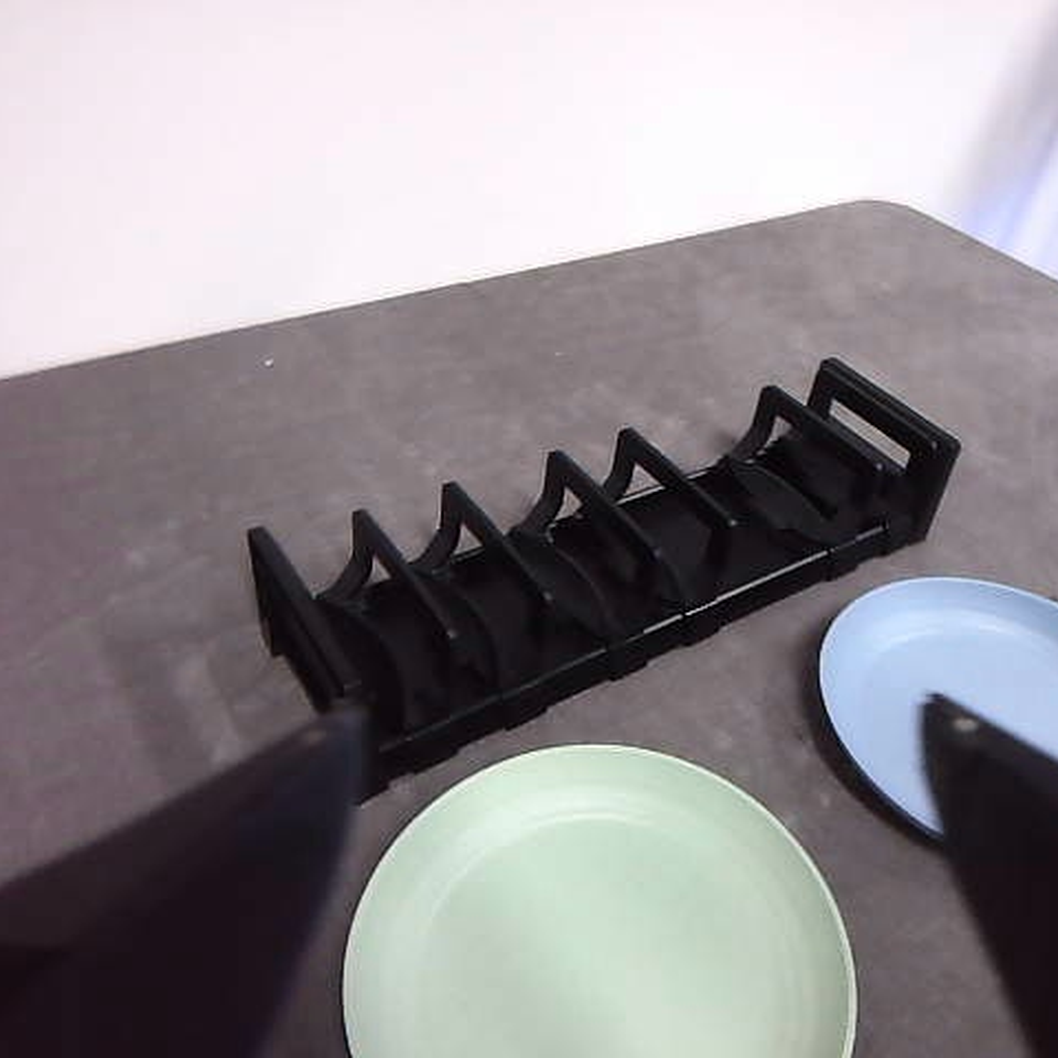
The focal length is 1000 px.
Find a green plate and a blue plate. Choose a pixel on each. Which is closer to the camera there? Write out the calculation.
Green plate: pixel (598, 902), depth ≈ 43.2 cm
Blue plate: pixel (1034, 666), depth ≈ 57.8 cm
Depths: 43.2 < 57.8
Closer: green plate
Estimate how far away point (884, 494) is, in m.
0.631
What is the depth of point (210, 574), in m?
0.556
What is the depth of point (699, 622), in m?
0.554
